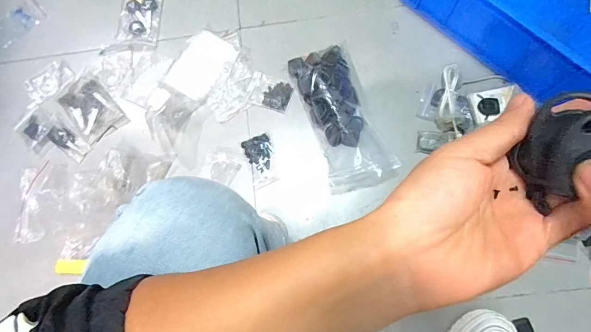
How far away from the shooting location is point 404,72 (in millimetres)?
700

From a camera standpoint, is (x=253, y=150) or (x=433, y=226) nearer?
(x=433, y=226)

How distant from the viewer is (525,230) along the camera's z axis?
170 mm

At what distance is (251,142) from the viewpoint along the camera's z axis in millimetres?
687

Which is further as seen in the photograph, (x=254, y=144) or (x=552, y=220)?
(x=254, y=144)

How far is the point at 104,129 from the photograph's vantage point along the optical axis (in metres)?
0.714

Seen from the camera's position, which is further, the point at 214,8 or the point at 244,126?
the point at 214,8

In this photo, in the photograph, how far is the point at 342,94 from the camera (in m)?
0.660

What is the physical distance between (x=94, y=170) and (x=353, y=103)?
53.6 cm

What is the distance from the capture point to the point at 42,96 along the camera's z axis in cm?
74.0

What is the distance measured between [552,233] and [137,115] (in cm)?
71.3

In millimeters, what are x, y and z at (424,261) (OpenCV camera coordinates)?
(58, 43, 155)

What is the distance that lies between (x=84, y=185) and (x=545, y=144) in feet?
2.446

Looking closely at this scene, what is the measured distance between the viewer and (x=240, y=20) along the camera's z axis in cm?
75.4

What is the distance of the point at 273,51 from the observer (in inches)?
28.59

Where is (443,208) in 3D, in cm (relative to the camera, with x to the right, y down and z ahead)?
(6.7, 1.9, 15.5)

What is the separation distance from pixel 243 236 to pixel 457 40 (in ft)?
2.121

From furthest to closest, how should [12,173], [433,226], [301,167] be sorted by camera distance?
[12,173], [301,167], [433,226]

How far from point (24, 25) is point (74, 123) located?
27.9 cm

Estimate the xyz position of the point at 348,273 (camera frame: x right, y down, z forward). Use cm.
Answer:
(2.4, 4.9, 15.8)

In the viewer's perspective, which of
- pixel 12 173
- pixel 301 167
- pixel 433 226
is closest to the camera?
pixel 433 226

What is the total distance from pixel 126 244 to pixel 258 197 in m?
0.465

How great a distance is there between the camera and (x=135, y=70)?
738 mm
